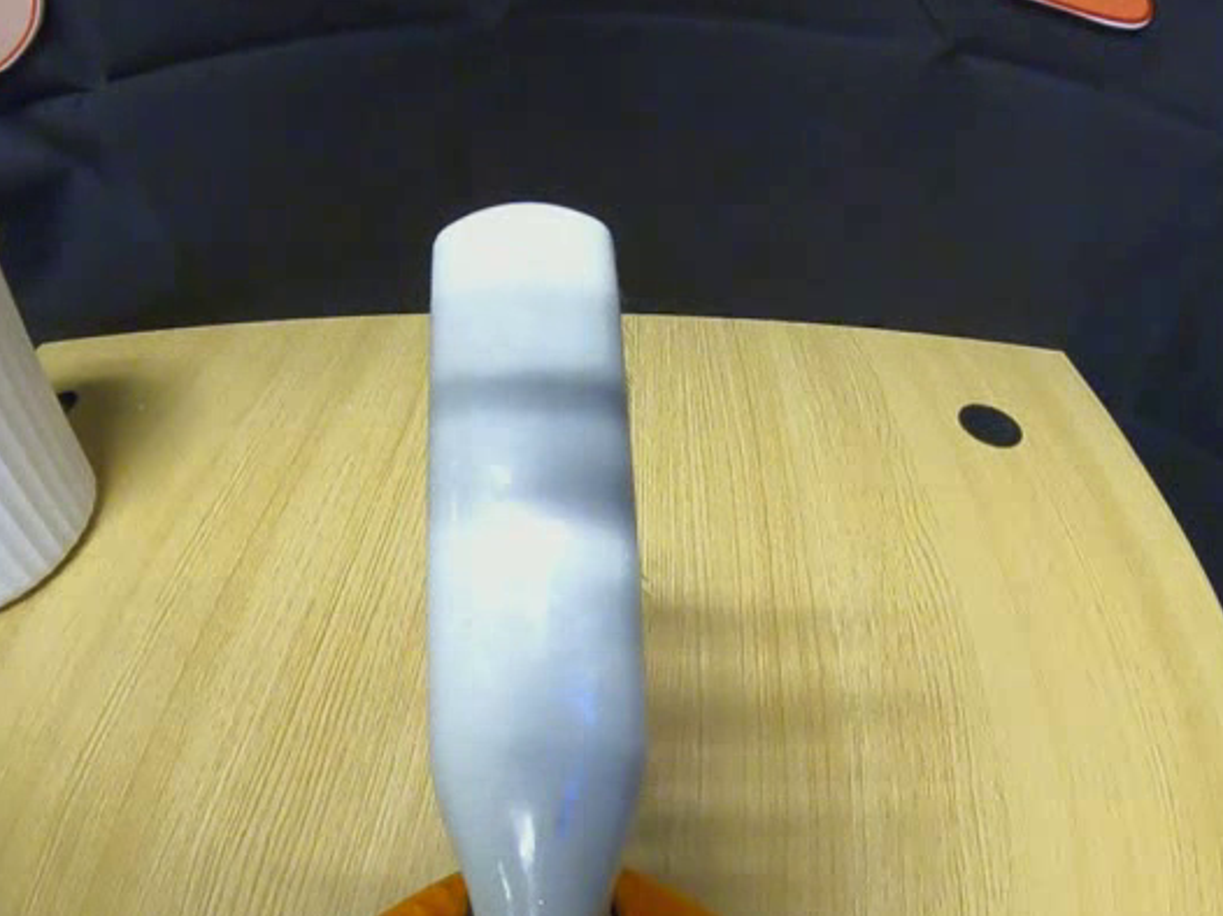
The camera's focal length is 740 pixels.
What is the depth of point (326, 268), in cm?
55.2
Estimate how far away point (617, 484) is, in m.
0.125
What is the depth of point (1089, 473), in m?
0.390
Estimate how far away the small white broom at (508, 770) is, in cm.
12.0
